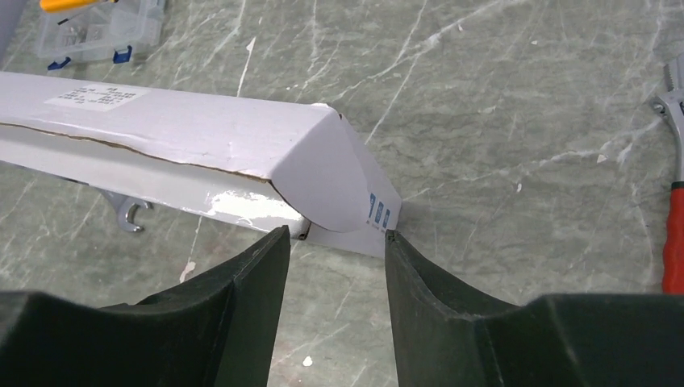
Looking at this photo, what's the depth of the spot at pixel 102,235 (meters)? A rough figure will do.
0.45 m
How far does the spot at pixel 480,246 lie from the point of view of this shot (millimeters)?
324 mm
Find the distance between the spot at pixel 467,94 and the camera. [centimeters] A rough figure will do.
36 cm
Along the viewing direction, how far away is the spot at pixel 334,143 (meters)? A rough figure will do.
0.15 m
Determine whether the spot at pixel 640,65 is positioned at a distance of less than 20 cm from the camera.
no
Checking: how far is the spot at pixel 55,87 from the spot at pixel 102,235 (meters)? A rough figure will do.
0.31 m
